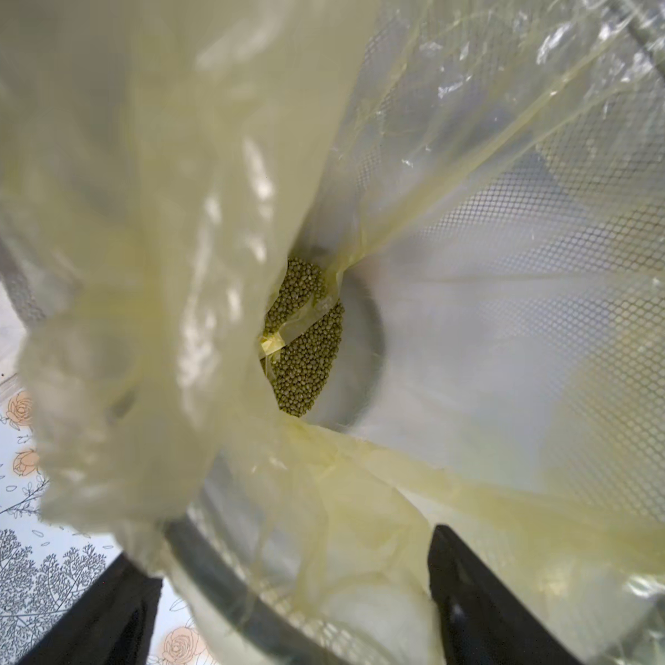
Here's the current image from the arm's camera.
The depth of the yellow-lined bin @ column 651, row 357 is 163 mm.
For alignment with the mung beans @ column 303, row 339, the direction of travel is right.
Lining my fingers up with the yellow-lined bin @ column 651, row 357 takes a sideways move of 158 mm right.
